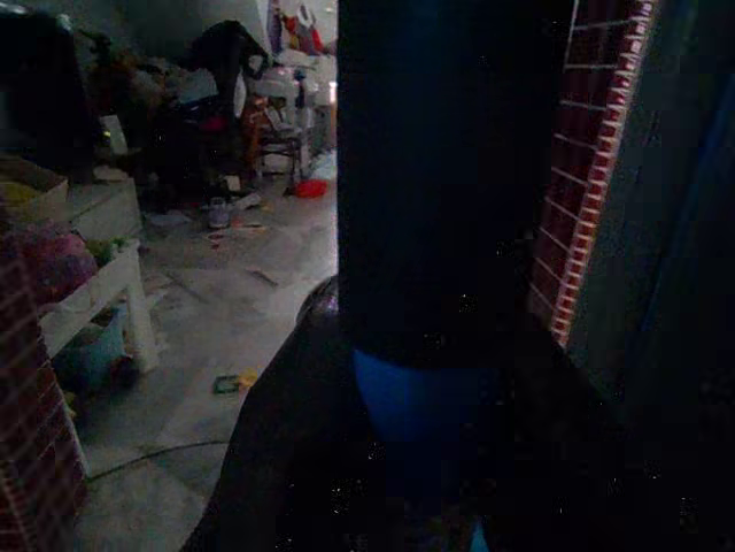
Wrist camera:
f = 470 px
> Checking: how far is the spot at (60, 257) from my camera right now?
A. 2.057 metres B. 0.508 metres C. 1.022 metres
C
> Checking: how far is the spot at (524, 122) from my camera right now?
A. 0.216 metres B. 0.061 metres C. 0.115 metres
B
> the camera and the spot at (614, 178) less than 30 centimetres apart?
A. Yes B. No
B
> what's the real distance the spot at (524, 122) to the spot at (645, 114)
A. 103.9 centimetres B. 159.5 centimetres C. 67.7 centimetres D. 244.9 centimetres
C
